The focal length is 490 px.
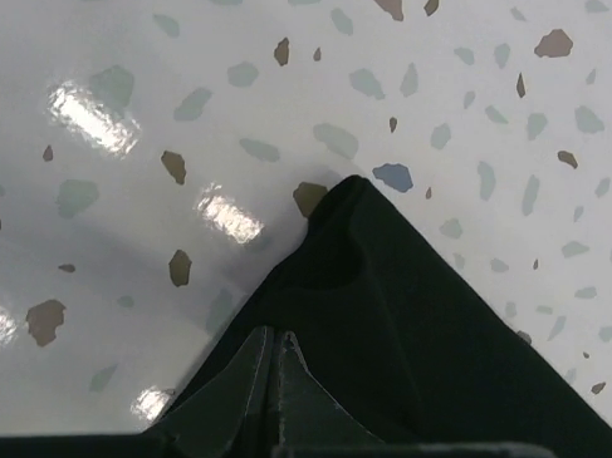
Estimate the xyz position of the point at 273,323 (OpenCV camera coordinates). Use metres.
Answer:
(-0.013, 0.039, 0.199)

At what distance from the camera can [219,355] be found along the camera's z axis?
0.192m

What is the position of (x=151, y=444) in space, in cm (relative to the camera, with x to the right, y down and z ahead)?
(-1.1, 1.6, 3.5)

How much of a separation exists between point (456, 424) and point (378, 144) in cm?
14.1

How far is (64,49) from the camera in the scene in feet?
0.543

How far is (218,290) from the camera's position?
19.0cm

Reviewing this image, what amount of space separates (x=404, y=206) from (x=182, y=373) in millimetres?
115

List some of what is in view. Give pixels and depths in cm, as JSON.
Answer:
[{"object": "black shirt", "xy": [419, 318], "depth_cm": 22.8}]

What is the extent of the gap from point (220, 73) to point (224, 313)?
0.298ft

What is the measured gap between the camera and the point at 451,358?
0.236m

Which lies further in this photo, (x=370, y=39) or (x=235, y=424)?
(x=370, y=39)

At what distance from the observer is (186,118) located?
0.181 meters

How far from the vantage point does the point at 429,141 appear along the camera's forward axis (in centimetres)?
21.5

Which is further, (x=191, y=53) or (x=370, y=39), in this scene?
(x=370, y=39)

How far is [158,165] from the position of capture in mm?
179

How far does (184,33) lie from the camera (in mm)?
178

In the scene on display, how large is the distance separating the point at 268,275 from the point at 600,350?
0.633 ft

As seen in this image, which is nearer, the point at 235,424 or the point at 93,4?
the point at 235,424
